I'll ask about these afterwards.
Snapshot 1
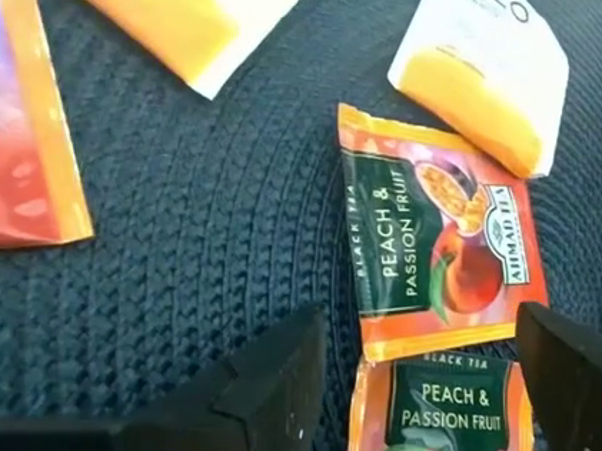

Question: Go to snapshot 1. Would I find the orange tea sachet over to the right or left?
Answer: right

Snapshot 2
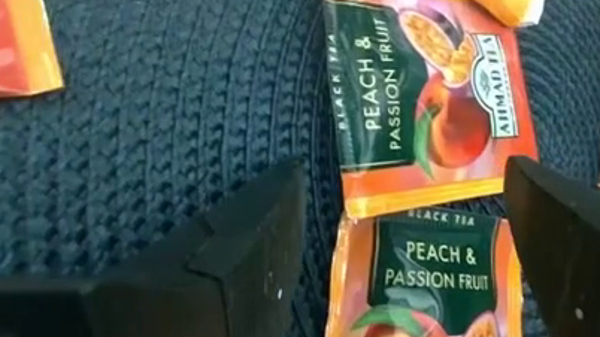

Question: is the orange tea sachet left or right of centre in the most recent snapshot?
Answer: right

